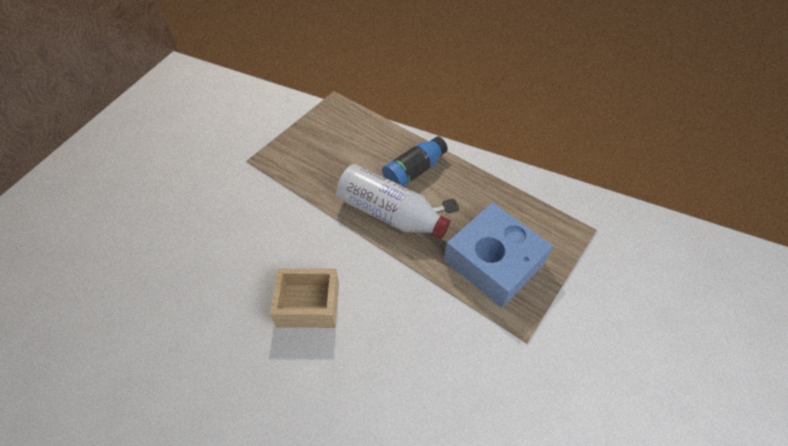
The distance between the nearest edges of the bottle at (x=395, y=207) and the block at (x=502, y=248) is 1.8 centimeters.
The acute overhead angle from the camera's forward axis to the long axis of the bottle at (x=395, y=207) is 59 deg.
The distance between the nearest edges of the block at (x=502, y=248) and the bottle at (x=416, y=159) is 12.0 centimeters.
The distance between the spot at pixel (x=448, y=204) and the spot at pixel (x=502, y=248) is 12.1 centimeters.
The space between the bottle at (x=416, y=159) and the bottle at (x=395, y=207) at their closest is 1.0 centimeters.
